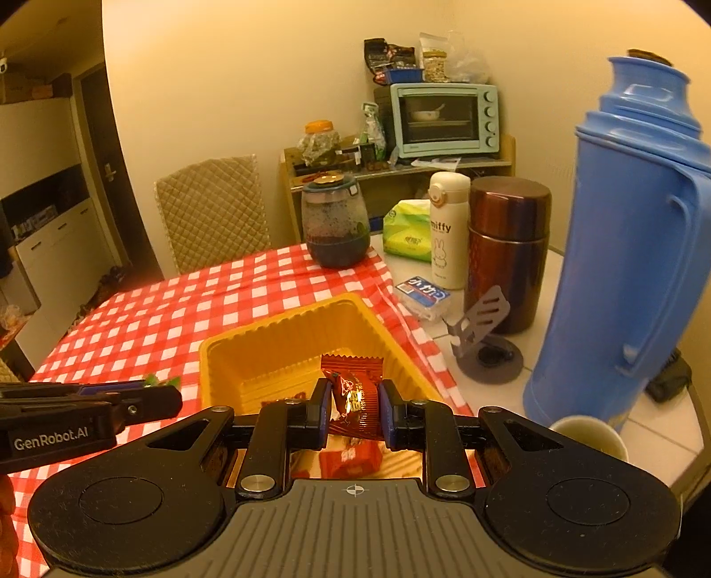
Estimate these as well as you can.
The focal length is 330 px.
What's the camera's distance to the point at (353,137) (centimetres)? approx. 133.0 centimetres
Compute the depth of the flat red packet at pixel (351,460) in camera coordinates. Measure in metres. approx. 0.276 metres
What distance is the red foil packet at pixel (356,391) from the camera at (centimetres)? approx. 13.7 centimetres
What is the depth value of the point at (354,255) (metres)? approx. 0.620 metres
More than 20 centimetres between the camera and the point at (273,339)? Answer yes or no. yes
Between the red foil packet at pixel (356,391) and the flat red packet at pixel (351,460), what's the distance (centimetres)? approx. 17.2 centimetres
